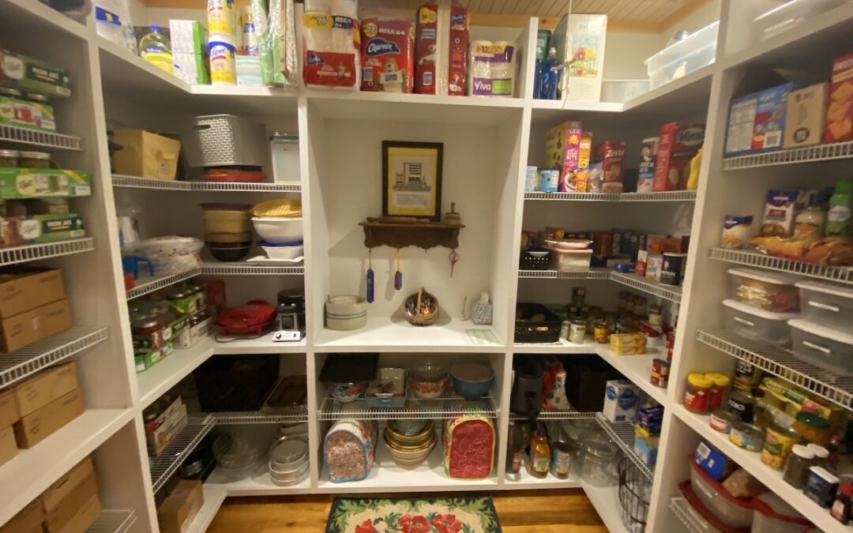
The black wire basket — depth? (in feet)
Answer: About 5 feet.
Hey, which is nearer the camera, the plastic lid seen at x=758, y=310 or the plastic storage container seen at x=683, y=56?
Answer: The plastic lid.
